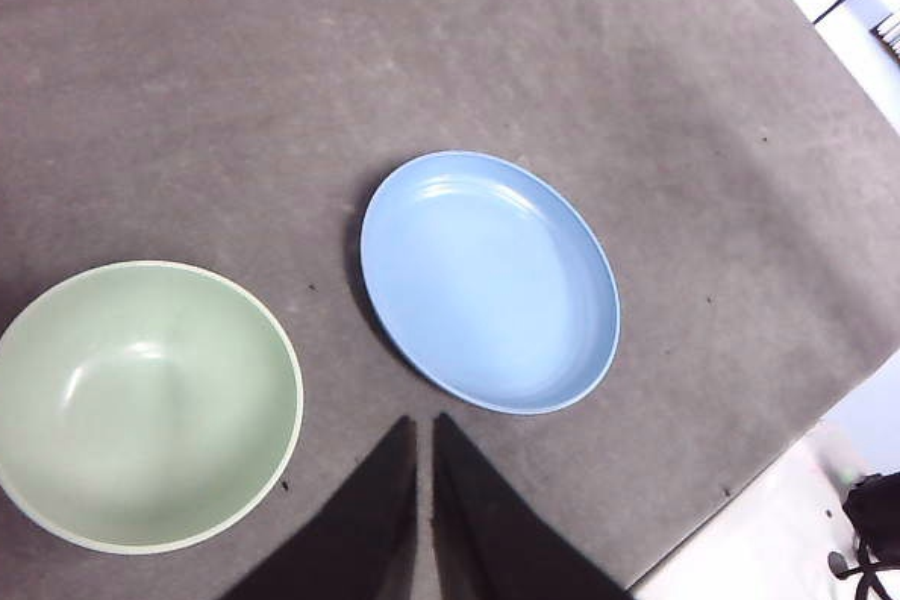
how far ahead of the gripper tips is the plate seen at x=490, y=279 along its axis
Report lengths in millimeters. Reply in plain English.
Projected onto the approach axis, the distance from the fingertips to the plate seen at x=490, y=279 comes to 354mm.
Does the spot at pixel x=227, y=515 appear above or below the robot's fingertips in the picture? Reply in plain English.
In the picture, the spot at pixel x=227, y=515 is below the robot's fingertips.
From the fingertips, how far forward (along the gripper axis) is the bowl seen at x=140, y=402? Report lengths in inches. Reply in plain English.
The axial distance from the jaws to the bowl seen at x=140, y=402 is 8.3in.
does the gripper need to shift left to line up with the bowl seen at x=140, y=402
yes
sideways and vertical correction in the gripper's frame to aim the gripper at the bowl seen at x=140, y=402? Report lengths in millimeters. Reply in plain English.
Aligning the claw with the bowl seen at x=140, y=402 in the gripper frame takes 151mm to the left and 121mm down.
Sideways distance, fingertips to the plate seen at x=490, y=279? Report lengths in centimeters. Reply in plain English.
Taken left-right from the claw, the plate seen at x=490, y=279 is located 4.4cm to the right.
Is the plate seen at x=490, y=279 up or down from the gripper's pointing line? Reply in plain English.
To aim directly at the plate seen at x=490, y=279, the end effector must shift, in its own frame, down.
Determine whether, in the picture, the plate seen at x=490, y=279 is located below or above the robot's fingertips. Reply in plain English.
The plate seen at x=490, y=279 appears above the robot's fingertips in the picture.
